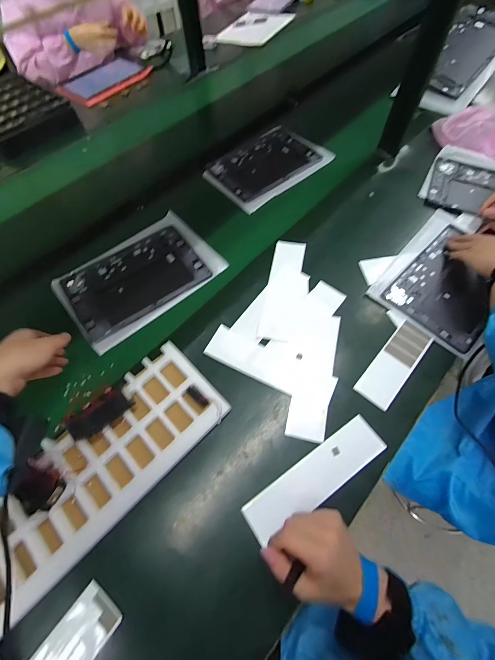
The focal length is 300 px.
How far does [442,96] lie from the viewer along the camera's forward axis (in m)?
0.794

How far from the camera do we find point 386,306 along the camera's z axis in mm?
539

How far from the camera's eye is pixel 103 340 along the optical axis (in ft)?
1.726

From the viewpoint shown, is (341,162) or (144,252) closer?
(144,252)

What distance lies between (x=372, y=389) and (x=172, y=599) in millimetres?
405

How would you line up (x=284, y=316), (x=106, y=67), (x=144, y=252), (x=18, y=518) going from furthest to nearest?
(x=106, y=67)
(x=144, y=252)
(x=284, y=316)
(x=18, y=518)

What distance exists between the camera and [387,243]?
60.0cm

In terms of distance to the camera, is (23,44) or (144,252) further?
(23,44)

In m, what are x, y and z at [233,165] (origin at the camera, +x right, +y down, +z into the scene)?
(-0.034, -0.405, 0.731)

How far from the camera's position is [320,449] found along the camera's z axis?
17.30 inches

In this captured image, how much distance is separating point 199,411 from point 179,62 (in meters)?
1.121

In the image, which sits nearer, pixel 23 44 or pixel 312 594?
pixel 312 594

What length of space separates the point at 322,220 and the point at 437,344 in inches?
13.29

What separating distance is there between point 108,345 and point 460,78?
1.085 metres

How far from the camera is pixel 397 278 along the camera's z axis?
56.3 cm

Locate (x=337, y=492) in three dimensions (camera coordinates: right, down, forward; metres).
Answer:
(0.126, 0.228, 0.416)

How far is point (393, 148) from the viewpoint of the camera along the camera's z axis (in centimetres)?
69.1

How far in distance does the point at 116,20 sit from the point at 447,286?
141.2 cm

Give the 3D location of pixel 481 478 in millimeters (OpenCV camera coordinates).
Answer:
(419, 266, 532)

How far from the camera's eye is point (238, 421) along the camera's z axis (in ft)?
1.484

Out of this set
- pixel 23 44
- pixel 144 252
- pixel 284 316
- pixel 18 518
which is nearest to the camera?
pixel 18 518

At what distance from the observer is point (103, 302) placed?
563 millimetres

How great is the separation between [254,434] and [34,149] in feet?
3.061
